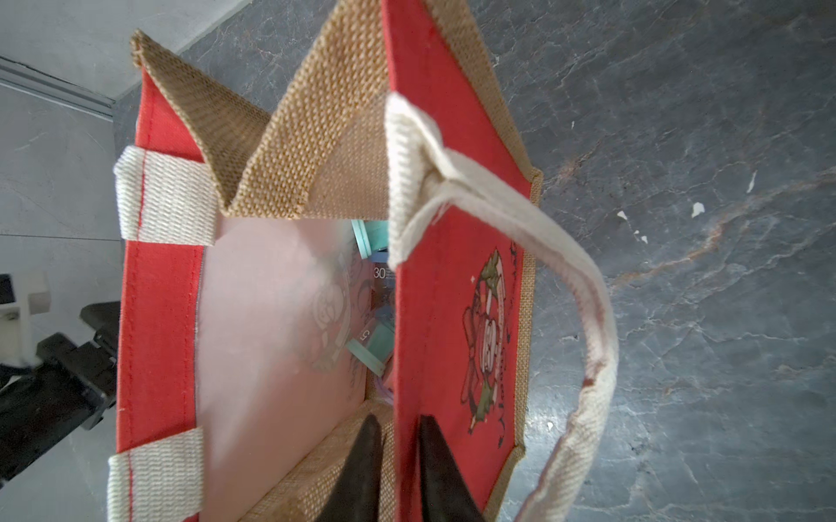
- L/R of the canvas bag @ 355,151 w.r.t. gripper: left
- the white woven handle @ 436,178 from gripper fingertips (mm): 74
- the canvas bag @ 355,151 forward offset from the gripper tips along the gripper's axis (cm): 4.3
